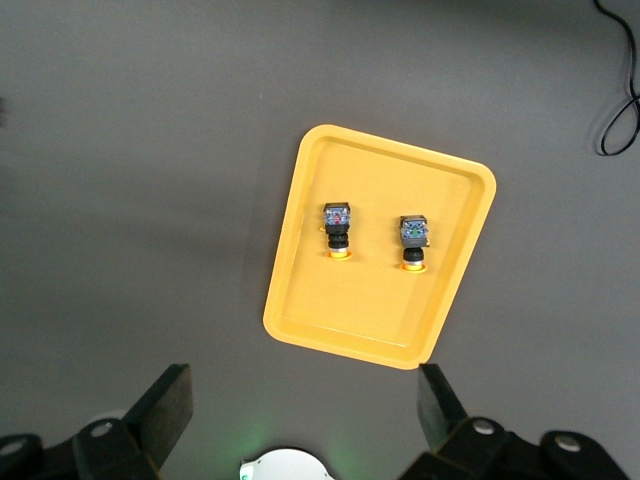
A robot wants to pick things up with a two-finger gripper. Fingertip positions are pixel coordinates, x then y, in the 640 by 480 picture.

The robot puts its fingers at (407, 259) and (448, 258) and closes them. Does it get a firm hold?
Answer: No

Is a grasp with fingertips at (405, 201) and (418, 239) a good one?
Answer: No

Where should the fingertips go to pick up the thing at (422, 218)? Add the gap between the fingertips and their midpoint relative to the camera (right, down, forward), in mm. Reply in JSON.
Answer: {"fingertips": [[392, 242], [434, 240]], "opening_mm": 59, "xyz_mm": [130, 0, 557]}

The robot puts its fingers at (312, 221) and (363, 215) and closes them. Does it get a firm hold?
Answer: Yes

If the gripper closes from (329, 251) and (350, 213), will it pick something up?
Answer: No

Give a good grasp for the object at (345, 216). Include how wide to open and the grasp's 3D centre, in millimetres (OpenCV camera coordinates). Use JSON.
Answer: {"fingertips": [[319, 229], [356, 227]], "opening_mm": 53, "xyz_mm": [22, -18, 556]}

